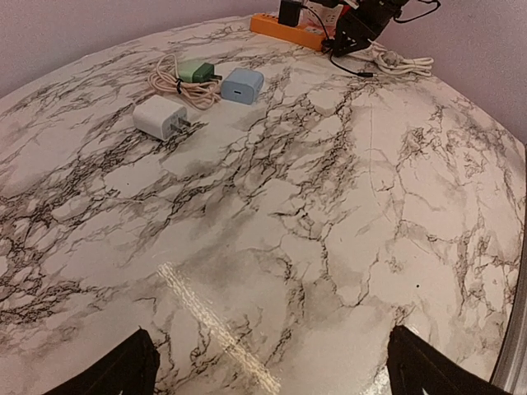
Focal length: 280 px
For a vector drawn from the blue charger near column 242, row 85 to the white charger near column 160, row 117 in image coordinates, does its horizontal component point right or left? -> Left
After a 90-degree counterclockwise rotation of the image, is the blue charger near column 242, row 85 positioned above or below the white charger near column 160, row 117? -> Above
